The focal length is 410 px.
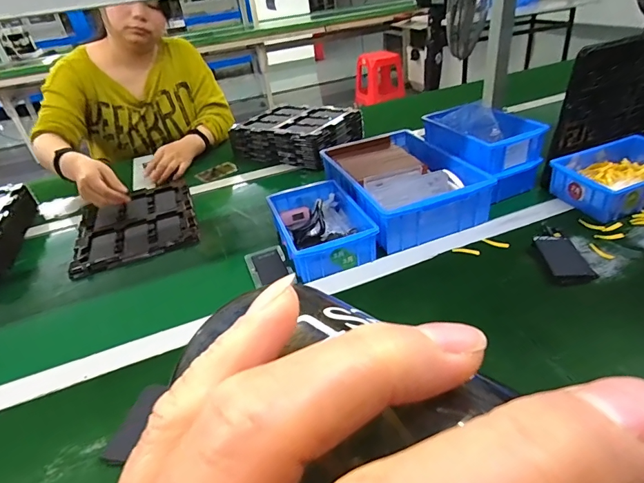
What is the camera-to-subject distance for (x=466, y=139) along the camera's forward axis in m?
0.71

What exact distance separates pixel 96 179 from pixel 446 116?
2.255 feet

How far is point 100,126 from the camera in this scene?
111.6cm

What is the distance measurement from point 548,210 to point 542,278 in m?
0.21

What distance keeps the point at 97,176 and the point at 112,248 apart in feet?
0.50

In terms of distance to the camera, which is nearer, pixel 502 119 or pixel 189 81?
pixel 502 119

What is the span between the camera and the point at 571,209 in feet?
2.33

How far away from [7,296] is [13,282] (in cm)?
2.9

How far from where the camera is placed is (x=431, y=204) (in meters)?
0.63

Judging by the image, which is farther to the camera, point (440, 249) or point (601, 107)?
point (601, 107)

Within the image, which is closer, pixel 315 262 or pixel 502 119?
pixel 315 262

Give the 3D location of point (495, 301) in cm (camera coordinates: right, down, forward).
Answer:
(23.6, 8.1, 54.3)

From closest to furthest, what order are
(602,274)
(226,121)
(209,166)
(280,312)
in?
1. (280,312)
2. (602,274)
3. (209,166)
4. (226,121)

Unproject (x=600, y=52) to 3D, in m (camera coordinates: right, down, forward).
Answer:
(0.456, -0.308, 0.646)

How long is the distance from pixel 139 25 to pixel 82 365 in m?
0.88

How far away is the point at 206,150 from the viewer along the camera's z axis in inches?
43.54

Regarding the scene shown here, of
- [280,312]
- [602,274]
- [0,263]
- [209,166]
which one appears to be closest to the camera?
[280,312]

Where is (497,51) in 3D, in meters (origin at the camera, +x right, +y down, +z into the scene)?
(0.467, -0.504, 1.060)

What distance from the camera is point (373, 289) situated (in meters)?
0.58

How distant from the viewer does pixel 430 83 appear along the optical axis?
1810 millimetres

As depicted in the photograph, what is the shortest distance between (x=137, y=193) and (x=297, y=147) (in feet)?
1.25

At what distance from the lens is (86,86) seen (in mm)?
1072

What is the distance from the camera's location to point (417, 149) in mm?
860
